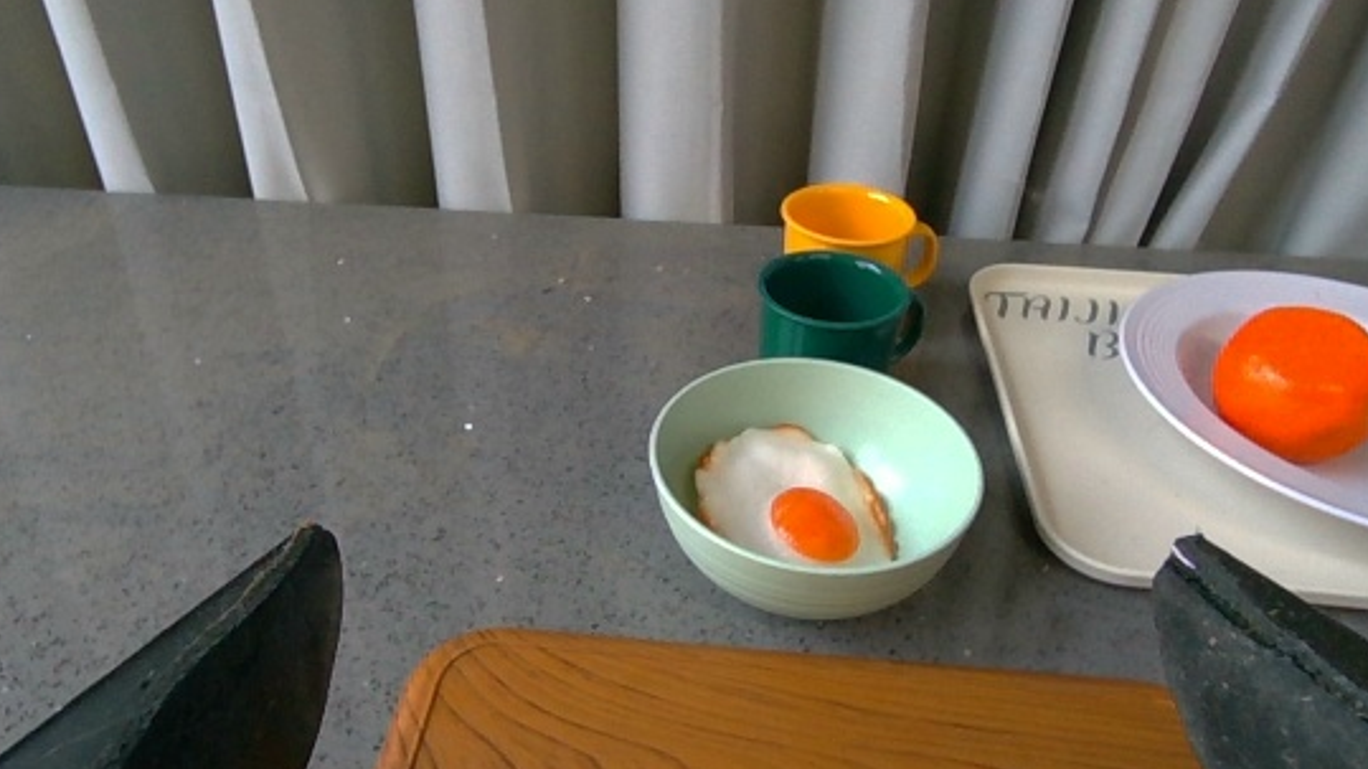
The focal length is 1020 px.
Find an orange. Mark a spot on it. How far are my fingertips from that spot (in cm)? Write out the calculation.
Where the fingertips would meet: at (737, 563), depth: about 10.2 cm
Orange: at (1305, 384), depth: about 45.1 cm
Ahead = object depth - fingertip depth = 45.1 - 10.2 = 34.9 cm
Right of the fingertips: about 28.6 cm
Down from the fingertips: about -0.6 cm
Total distance = sqrt(ahead^2 + right^2 + down^2) = sqrt(34.9^2 + 28.6^2 + (-0.6)^2) = 45.1 cm
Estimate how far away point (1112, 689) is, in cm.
35.6
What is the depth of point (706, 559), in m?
0.367
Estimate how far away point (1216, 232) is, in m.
0.685
